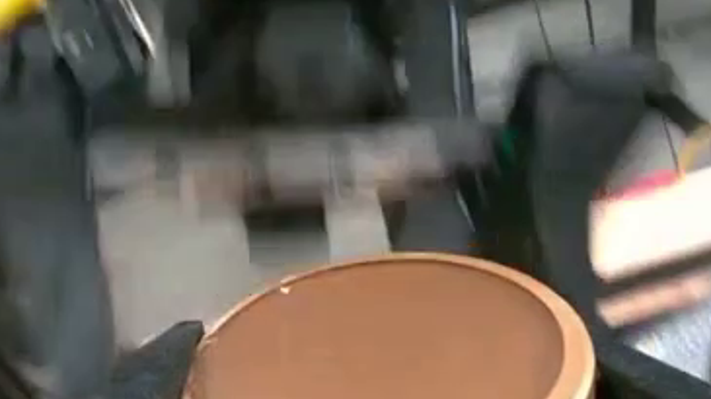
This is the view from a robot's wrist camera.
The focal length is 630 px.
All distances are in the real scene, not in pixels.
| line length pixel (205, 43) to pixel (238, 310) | 8 cm. |
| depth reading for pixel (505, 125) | 17 cm. |
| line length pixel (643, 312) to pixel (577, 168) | 48 cm. |
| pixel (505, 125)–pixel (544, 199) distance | 3 cm. |
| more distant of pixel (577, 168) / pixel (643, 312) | Pixel (643, 312). |
